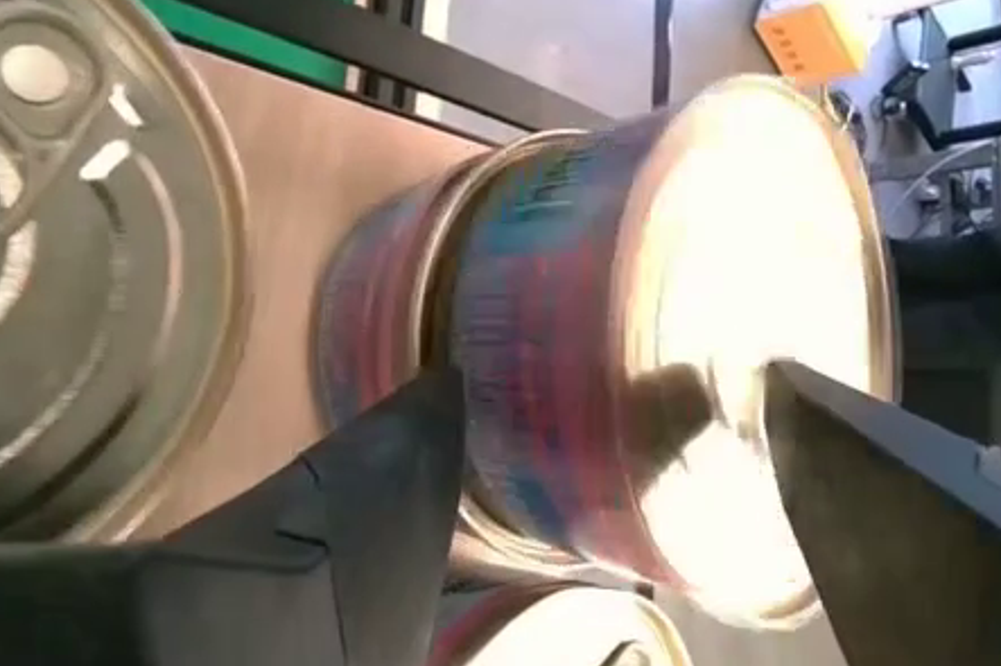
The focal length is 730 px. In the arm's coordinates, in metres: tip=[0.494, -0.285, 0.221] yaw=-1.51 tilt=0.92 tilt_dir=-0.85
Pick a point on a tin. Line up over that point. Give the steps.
Tin: pixel (724, 335)
Where the gripper would land: (631, 393)
Error right in the image ≈ 0.008 m
Error up in the image ≈ 0.009 m
Image right, in the arm's axes = (cos(yaw), sin(yaw)) = (cos(-1.51), sin(-1.51)) = (0.061, -0.998)
Image up, in the arm's axes = (-sin(yaw), cos(yaw)) = (0.998, 0.061)
Move = error right × image right + error up × image up = 0.008 × (0.061, -0.998) + 0.009 × (0.998, 0.061) = (0.009, -0.007) m
Target = tip + move = (0.494, -0.285) + (0.009, -0.007) = (0.503, -0.292) m
Length of the move = √(0.009² + (-0.007)²) = 0.011 m
Lined up already (within 0.02 m)? 0.011 < 0.02, so yes
